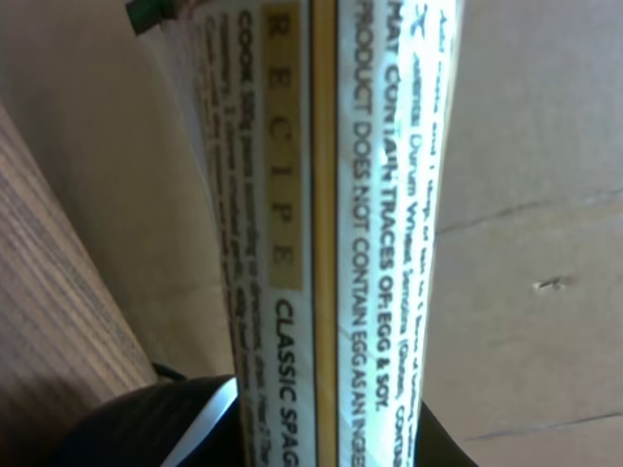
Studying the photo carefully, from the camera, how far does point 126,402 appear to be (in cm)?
16.7

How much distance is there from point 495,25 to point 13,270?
219 millimetres

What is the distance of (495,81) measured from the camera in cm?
17.1

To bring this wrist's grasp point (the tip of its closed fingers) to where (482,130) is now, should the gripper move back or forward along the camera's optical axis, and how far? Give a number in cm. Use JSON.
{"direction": "forward", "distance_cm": 8.4}

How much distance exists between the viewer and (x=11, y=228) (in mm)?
182

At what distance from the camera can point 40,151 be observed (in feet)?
0.671

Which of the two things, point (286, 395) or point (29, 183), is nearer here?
point (286, 395)

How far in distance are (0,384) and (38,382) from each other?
16mm

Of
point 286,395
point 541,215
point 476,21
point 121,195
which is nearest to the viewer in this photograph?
point 286,395

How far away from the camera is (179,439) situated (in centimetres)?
13.3

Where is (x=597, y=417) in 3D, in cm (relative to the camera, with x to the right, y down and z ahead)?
(16.2, 10.4, 22.6)

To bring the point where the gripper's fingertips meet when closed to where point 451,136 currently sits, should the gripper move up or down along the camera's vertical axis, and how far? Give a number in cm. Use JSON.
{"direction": "up", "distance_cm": 7.7}

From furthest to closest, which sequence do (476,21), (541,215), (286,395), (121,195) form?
1. (121,195)
2. (541,215)
3. (476,21)
4. (286,395)

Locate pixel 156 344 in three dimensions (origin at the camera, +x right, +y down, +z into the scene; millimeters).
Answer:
(-88, 63, 245)

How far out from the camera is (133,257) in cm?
22.9

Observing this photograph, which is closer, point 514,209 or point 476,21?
point 476,21

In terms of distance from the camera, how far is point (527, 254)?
0.197 metres

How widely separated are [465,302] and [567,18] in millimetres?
133

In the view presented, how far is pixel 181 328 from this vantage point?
0.798ft

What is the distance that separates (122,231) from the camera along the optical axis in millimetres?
224

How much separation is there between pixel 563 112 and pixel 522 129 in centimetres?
1.8

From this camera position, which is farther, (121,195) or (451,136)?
(121,195)

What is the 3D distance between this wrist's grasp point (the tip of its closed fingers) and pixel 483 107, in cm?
13.8

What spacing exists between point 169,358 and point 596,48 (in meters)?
0.261

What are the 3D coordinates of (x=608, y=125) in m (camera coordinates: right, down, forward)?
(0.126, -0.046, 0.170)

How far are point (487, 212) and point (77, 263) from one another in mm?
198

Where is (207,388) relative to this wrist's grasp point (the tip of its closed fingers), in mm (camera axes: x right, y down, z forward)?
(-43, 22, 61)
